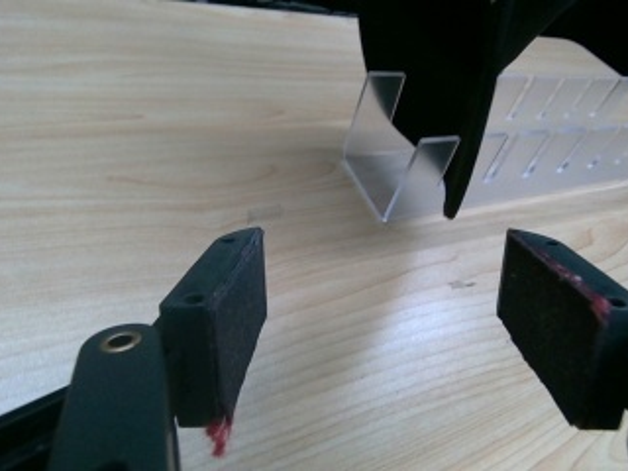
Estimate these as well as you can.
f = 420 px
### How far off is pixel (540, 275) from whoever took this picture? Round it.
About 8 centimetres

### Given pixel (358, 293) and pixel (354, 152), return the one closer to the camera.
Pixel (358, 293)

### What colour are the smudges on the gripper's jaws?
The smudges on the jaws are red.

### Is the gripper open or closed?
Open, with nothing between its jaws.

### Which one is closer to the lens, pixel (6, 360) or the spot at pixel (438, 81), in this image?
Pixel (6, 360)

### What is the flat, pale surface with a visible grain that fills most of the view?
It is a wooden or wood-effect tabletop.

